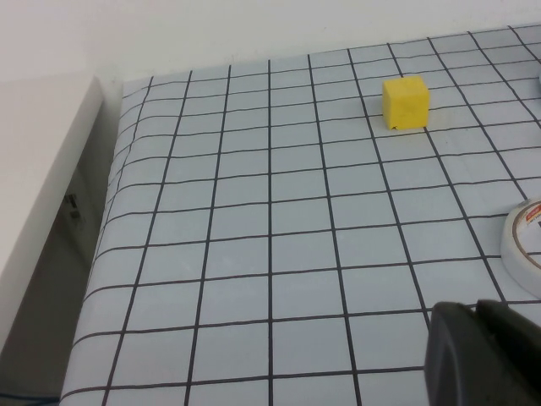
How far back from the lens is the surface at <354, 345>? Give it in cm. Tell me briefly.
It's roughly 30.0 centimeters from the lens.

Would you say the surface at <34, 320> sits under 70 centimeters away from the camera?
Yes

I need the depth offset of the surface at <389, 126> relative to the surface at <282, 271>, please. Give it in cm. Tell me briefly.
Around 11.4 centimeters deeper.

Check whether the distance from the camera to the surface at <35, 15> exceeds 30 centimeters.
Yes

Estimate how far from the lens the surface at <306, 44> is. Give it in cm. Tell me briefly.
It's 60.2 centimeters away.

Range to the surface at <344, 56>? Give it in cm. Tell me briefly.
Roughly 59.4 centimeters.

